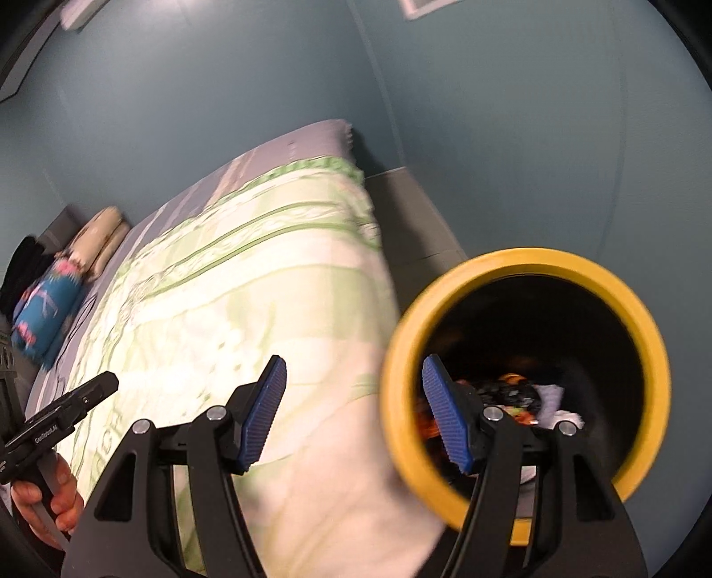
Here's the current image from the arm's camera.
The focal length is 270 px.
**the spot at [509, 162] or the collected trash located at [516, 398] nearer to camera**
The collected trash located at [516, 398], it seems.

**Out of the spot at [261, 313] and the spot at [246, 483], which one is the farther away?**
The spot at [261, 313] is deeper.

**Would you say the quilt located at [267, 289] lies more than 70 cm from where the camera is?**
no

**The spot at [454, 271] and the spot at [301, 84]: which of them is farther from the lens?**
That's the spot at [301, 84].

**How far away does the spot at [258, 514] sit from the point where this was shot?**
17 cm, roughly.

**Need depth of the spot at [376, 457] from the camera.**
Approximately 20 cm.

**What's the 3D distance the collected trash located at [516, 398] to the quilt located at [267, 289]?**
Close to 36 cm.

